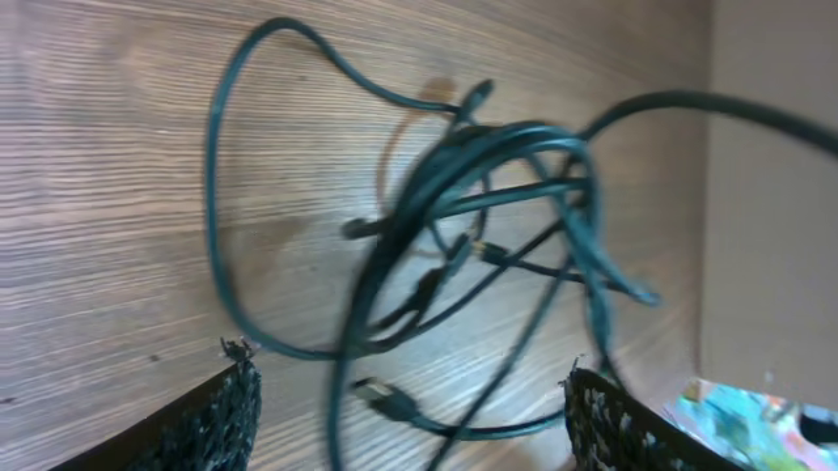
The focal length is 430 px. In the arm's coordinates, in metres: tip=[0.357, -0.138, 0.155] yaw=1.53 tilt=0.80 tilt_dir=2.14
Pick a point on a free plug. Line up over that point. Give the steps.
Free plug: at (380, 395)
Where the gripper would land: (210, 288)
Error right in the image ≈ 0.116 m
Error up in the image ≈ -0.089 m
Image right, in the arm's axes = (cos(yaw), sin(yaw)) = (cos(1.53), sin(1.53)) = (0.041, 0.999)
Image up, in the arm's axes = (-sin(yaw), cos(yaw)) = (-0.999, 0.041)
Move = error right · image right + error up · image up = 0.116 · (0.041, 0.999) + (-0.089) · (-0.999, 0.041) = (0.094, 0.112) m
Goal = tip + move = (0.357, -0.138) + (0.094, 0.112) = (0.451, -0.026) m
Distance to move = √(0.094² + 0.112²) = 0.146 m
Lined up to begin with (within 0.02 m)? 0.146 ≥ 0.02, so no
